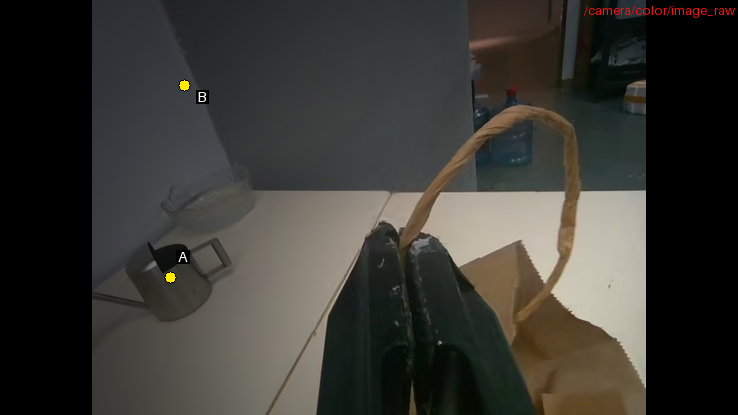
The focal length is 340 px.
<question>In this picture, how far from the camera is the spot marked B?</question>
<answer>Around 698 mm.</answer>
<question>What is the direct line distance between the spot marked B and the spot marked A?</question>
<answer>It comes to 470 mm.</answer>
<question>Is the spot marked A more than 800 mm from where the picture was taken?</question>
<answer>no</answer>
